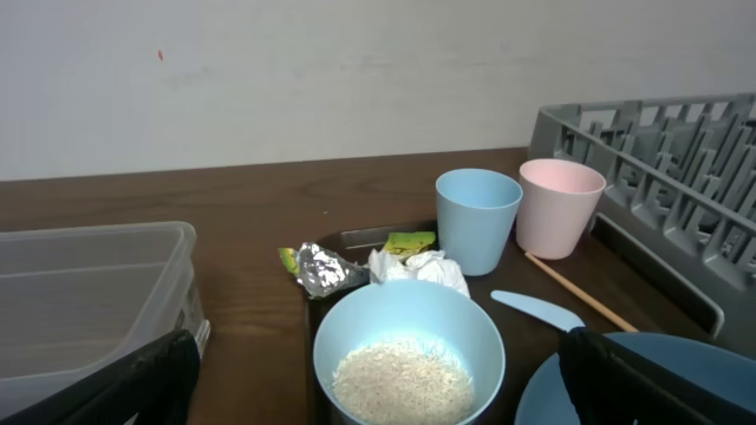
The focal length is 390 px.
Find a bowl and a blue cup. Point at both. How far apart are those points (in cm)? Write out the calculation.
Bowl: at (399, 308), depth ≈ 28.5 cm
Blue cup: at (478, 195), depth ≈ 36.8 cm
Gap in the image plane ≈ 11.9 cm
Depth gap = 36.8 - 28.5 = 8.3 cm
Straight-line distance = sqrt(gap in the image plane^2 + depth gap^2) = sqrt(11.9^2 + 8.3^2) = 14.5 cm
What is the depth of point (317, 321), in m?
0.314
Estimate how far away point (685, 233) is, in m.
0.312
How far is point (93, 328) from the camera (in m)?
0.305
